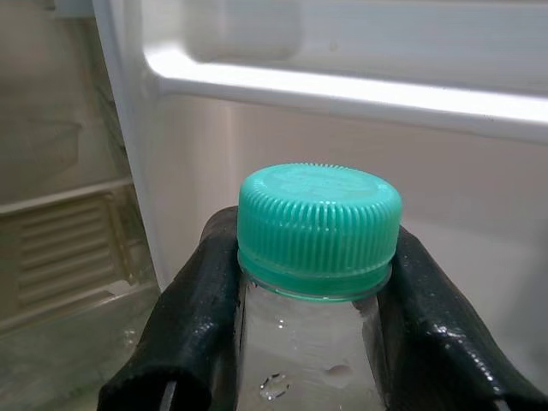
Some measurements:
Could a parallel gripper set to 8 centimetres close around the ribbed teal cap? Return a boolean. Answer: True
Depth estimate for the ribbed teal cap, please. Report lengths in centimeters. Answer: 5.8 centimetres
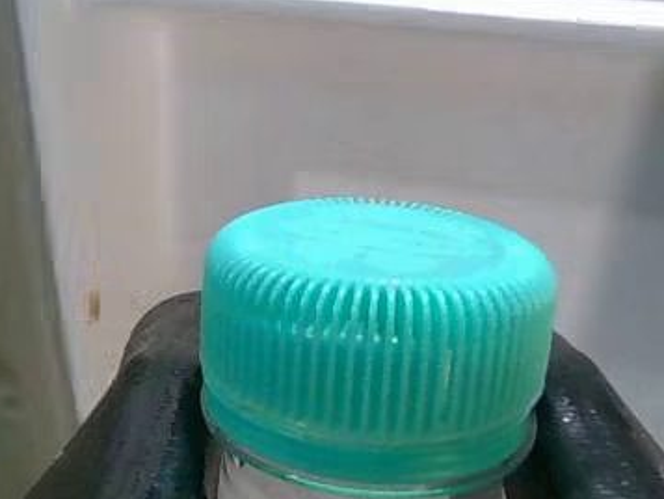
Depth estimate for the ribbed teal cap, please. Report lengths in centimeters. Answer: 5.9 centimetres
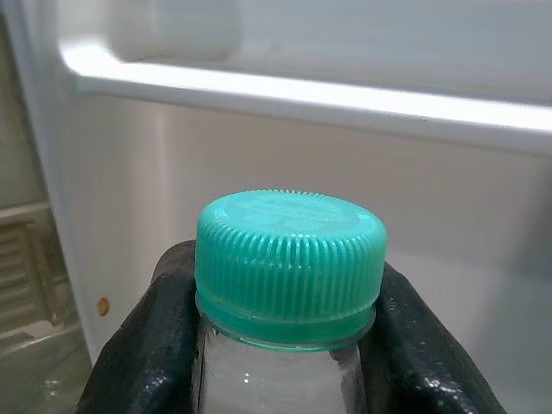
Depth estimate for the ribbed teal cap, please. Report lengths in centimeters. Answer: 5.8 centimetres
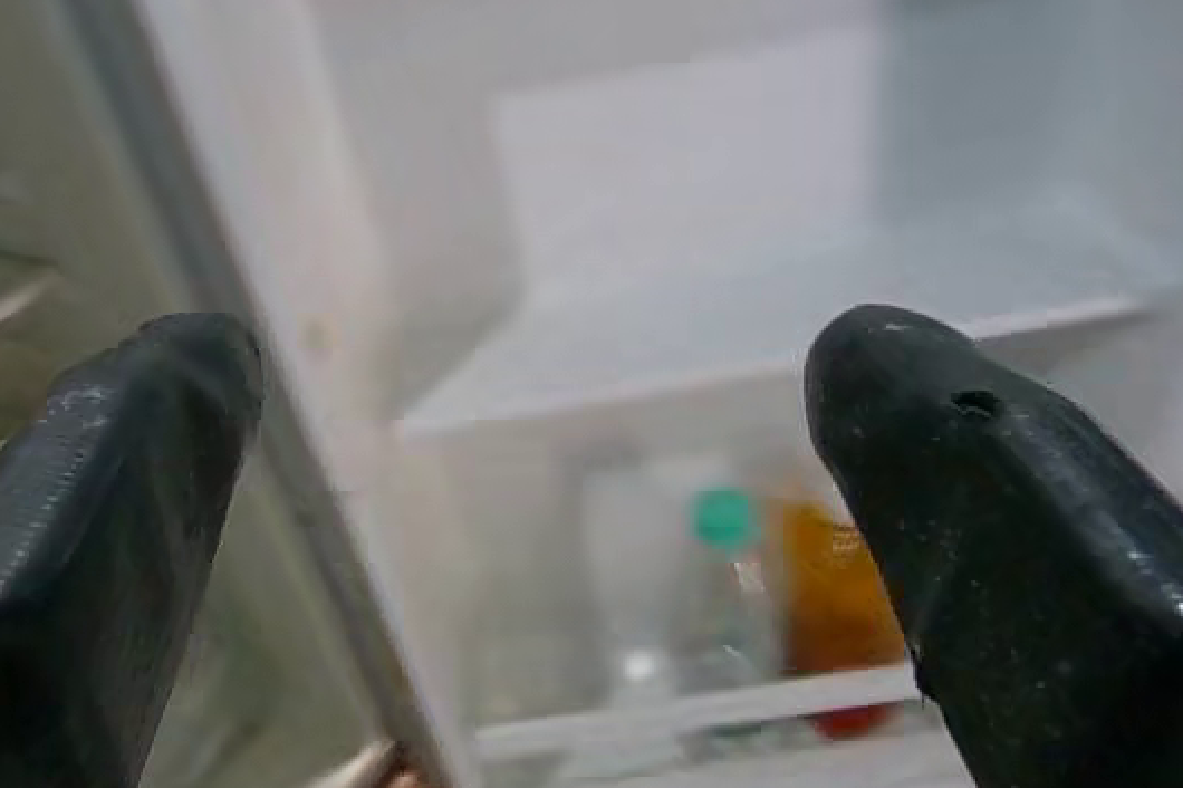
Depth estimate for the green cap, please. Report lengths in centimeters. Answer: 45.7 centimetres
